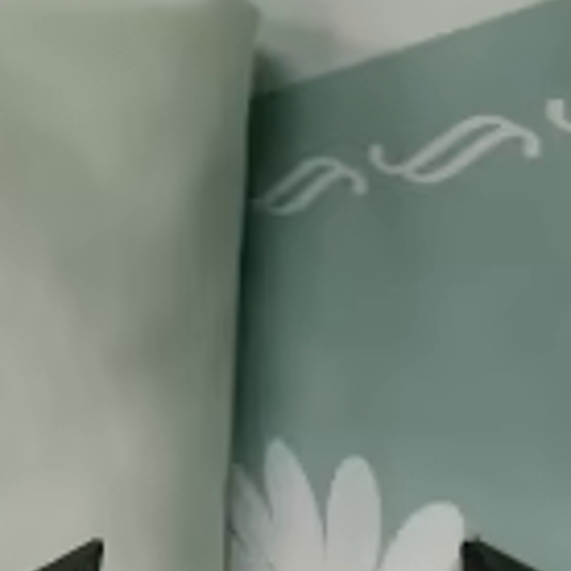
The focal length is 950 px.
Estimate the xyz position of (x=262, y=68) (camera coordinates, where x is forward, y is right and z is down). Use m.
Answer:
(0.196, -0.005, -0.043)

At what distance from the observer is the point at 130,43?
0.659 feet

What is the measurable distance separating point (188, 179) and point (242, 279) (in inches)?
1.06

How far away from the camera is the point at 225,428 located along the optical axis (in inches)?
9.06

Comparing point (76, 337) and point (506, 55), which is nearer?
point (506, 55)

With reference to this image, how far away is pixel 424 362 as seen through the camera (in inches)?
7.50

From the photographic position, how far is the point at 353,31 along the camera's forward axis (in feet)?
0.589

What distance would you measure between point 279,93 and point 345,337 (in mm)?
52

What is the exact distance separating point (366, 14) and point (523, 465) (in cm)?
9.0

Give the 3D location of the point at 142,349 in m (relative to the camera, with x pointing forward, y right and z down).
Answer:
(0.219, -0.033, 0.015)

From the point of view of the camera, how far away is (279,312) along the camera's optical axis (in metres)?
0.211

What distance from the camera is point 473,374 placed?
18.4 centimetres

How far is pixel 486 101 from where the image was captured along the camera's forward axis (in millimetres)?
167

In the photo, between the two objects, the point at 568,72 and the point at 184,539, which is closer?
the point at 568,72

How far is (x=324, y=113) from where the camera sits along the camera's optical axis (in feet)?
0.620

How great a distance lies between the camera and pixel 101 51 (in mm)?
206

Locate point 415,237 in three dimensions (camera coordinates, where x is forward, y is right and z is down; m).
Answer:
(0.183, 0.025, -0.009)

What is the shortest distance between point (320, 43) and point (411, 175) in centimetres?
3.1

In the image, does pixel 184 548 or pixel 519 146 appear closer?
pixel 519 146

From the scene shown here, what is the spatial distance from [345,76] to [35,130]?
80 millimetres
